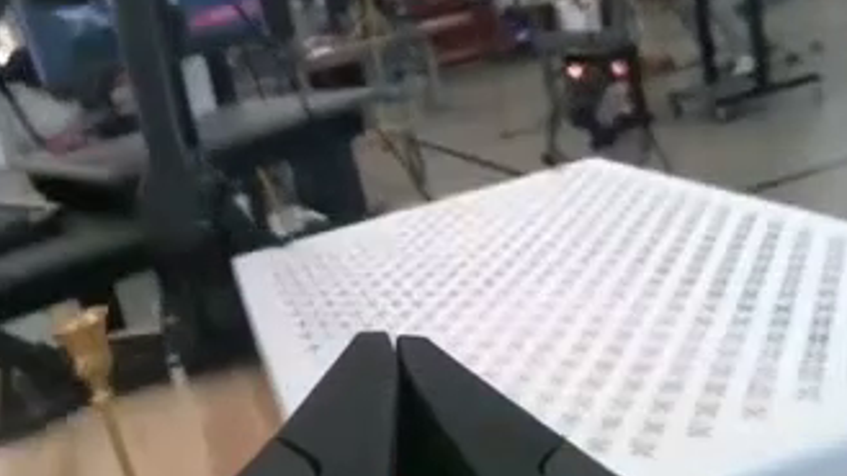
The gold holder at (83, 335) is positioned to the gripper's left.
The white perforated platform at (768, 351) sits 0.186 m from the gripper's fingertips.
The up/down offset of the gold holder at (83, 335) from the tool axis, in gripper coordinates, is 0.144 m down.
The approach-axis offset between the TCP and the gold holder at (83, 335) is 0.280 m.
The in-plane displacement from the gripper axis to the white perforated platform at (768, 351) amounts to 0.123 m right and 0.066 m down.
